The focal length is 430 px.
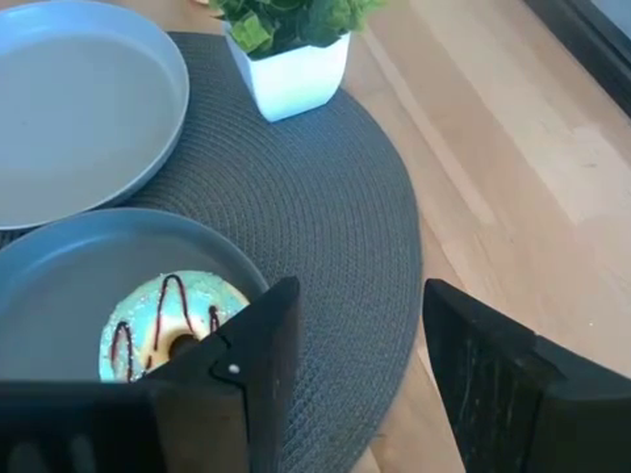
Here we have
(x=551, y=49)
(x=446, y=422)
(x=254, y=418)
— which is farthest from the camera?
(x=551, y=49)

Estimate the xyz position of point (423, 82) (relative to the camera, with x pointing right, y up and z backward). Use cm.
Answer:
(8.5, 12.1, -33.1)

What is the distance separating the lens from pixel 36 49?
328 mm

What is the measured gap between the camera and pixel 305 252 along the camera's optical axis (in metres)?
0.267

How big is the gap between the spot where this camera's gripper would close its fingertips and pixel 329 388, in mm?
141

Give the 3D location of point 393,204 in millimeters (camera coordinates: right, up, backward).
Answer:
(52, 21, -283)

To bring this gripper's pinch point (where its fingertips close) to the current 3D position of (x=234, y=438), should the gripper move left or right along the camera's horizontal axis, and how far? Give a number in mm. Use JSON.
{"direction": "left", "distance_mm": 25}

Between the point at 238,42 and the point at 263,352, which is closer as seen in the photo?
the point at 263,352

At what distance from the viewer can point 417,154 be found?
30.1 cm

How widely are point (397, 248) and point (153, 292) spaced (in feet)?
0.477

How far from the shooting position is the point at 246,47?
9.08 inches

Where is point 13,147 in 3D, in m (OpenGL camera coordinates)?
(-0.206, 0.061, -0.294)

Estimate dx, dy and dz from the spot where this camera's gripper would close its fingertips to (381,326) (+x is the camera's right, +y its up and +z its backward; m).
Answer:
(0.026, -0.034, -0.140)

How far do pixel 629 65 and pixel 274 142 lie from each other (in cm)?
28.7

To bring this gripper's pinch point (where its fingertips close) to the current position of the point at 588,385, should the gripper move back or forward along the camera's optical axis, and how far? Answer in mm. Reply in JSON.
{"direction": "back", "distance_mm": 52}

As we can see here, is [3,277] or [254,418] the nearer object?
[254,418]

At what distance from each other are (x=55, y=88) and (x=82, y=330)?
0.615 ft

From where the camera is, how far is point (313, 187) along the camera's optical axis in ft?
0.945

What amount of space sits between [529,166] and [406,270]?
0.124 metres

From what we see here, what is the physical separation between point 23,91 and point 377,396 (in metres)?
0.325

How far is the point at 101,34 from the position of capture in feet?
1.099

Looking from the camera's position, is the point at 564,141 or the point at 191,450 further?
the point at 564,141

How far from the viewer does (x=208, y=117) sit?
1.023 ft

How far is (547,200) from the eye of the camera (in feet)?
0.942

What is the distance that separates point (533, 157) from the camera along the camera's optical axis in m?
0.302

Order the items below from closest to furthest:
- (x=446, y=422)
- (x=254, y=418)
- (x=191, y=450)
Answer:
(x=191, y=450) → (x=254, y=418) → (x=446, y=422)

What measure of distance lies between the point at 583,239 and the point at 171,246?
26.4cm
